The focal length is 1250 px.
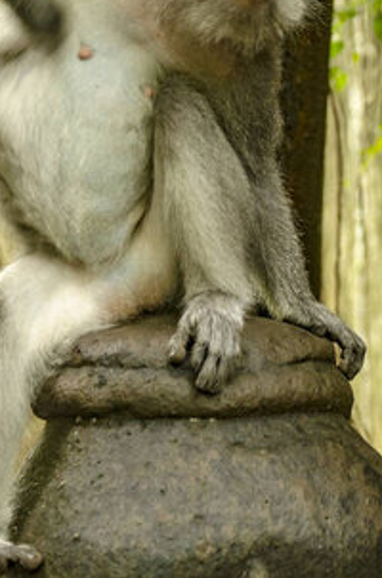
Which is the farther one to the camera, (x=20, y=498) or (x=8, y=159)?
(x=8, y=159)

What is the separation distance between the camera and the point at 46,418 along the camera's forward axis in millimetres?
2046

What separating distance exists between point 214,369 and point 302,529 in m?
0.27

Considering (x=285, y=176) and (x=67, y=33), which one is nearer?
(x=67, y=33)

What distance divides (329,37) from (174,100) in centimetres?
85

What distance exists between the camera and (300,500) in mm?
1795

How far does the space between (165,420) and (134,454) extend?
0.08 metres

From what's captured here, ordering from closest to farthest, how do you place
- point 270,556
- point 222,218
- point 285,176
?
1. point 270,556
2. point 222,218
3. point 285,176

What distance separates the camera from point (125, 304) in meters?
2.34

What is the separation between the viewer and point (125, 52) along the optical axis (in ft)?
7.76

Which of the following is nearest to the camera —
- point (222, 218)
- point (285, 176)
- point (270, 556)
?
point (270, 556)

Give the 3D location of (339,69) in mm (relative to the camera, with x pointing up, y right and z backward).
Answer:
(723, 487, -4108)

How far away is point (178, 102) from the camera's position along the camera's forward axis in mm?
2259

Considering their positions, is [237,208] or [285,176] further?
[285,176]

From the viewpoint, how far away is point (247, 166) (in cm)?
254

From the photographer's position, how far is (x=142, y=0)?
2405mm

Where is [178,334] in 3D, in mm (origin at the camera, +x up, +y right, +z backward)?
(-72, -20, -1975)

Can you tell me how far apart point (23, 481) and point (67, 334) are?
0.95ft

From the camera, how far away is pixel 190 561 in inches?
68.2

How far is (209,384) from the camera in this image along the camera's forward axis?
188 cm

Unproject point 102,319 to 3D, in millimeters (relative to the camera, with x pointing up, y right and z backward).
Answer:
(-56, -163, -2301)

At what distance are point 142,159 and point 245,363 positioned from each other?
0.58 m

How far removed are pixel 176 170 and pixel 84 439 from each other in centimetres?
57
